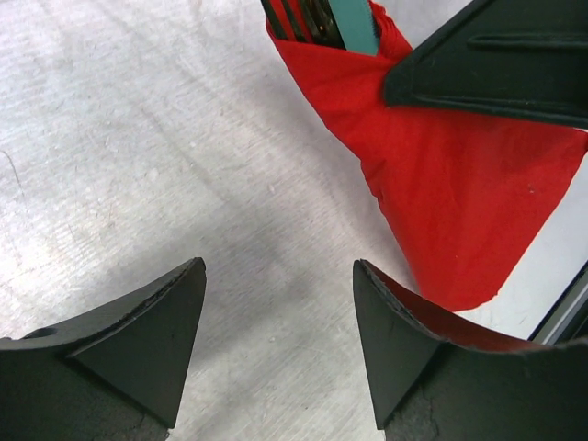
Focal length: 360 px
> What is the depth value of the napkin near column 459, row 202?
1. 18.2 centimeters
2. 29.0 centimeters
1.
> closer to camera: the teal strip near column 356, row 23 or point column 401, row 145?
1. point column 401, row 145
2. the teal strip near column 356, row 23
2.
> Looking at this photo, what's the depth of point column 216, row 143?
1. 20.1 centimeters
2. 14.3 centimeters
3. 7.2 centimeters
4. 10.2 centimeters
1.
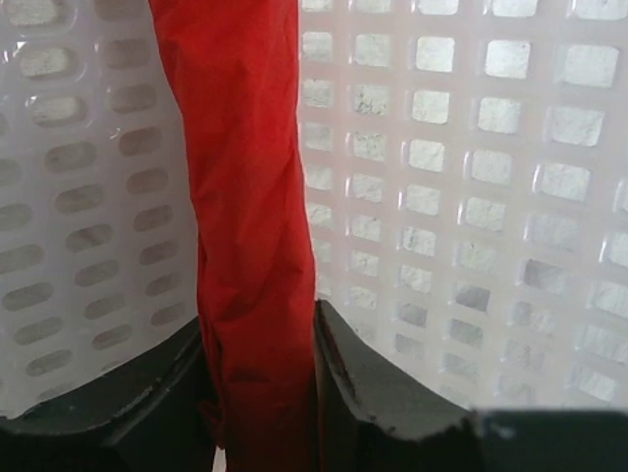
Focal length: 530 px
> What is the depth value of the paper napkin near column 241, row 162?
1. 44.1 centimeters
2. 9.3 centimeters
3. 20.2 centimeters
4. 4.2 centimeters
2.
> closer to camera: point column 187, row 207 or point column 181, row 8?
1. point column 187, row 207
2. point column 181, row 8
2.
> Looking at this photo, what's the depth of point column 14, row 286?
1. 11.7 centimeters
2. 38.1 centimeters
3. 21.2 centimeters
4. 6.5 centimeters
1.
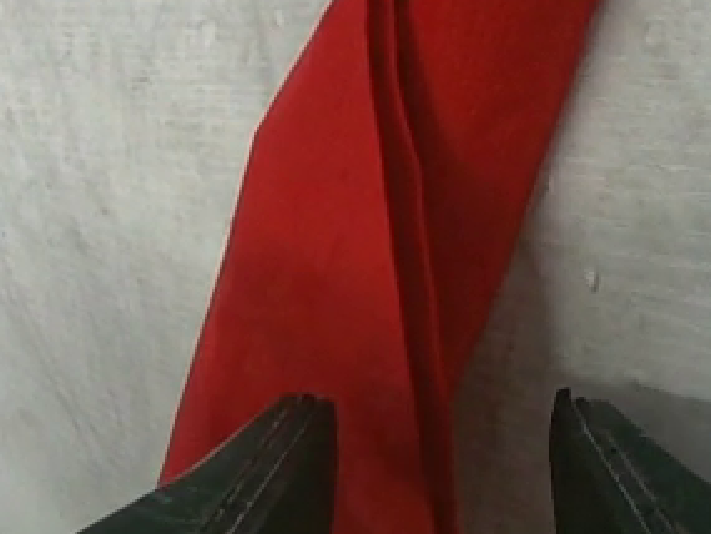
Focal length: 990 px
> What is the depth value of the paper napkin near column 400, row 183?
1. 7.6 centimeters
2. 14.4 centimeters
2.
> closer to camera: point column 210, row 502 or point column 365, row 330?
1. point column 210, row 502
2. point column 365, row 330
1.
> Looking at this photo, what's the depth of point column 101, row 263?
1. 51.2 centimeters
2. 28.8 centimeters
2.
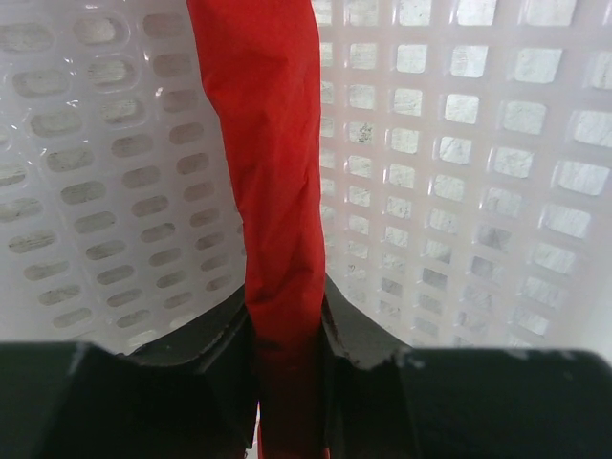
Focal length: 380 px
> What is the depth value of the white perforated plastic basket near column 460, row 190?
1. 6.7 centimeters
2. 9.9 centimeters
2.
> closer to camera: the paper napkin near column 273, row 172 or point column 455, row 186?
1. point column 455, row 186
2. the paper napkin near column 273, row 172
2.
> Looking at this photo, what's the depth of point column 257, row 378?
1. 10.1 centimeters
2. 18.5 centimeters
1.
